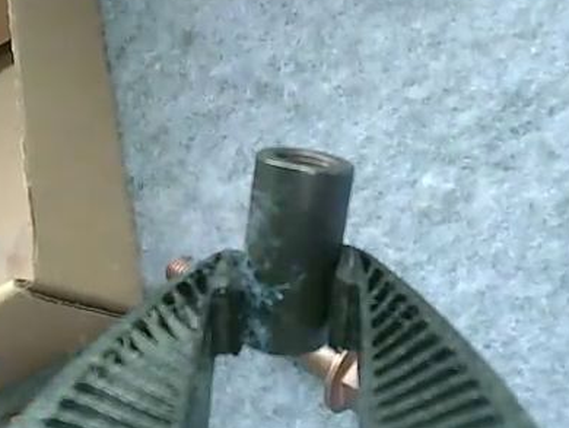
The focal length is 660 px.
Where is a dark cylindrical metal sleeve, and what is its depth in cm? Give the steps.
Pixel: (299, 200)
Endpoints: (245, 245), (338, 259)
Size in pixels = √((338 − 245)² + (259 − 245)²) = 94 px
True size ≈ 1.6 cm
Distance from the camera = focal length × true size / size in pixels = 660 × 1.6 / 94 = 11.2 cm
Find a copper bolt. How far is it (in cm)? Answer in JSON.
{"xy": [334, 367], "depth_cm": 15.6}
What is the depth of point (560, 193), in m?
0.166
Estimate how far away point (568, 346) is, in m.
0.153
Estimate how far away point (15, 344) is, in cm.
18.1
